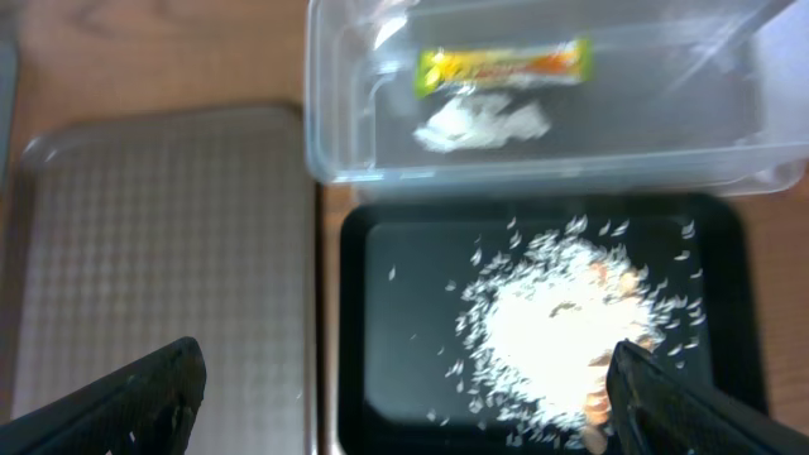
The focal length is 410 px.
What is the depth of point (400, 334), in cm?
32.3
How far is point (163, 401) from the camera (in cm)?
8.1
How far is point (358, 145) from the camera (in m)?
0.347
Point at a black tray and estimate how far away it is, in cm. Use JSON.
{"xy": [413, 238], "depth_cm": 33.2}
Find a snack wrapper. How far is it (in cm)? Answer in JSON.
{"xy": [549, 65], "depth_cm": 31.4}
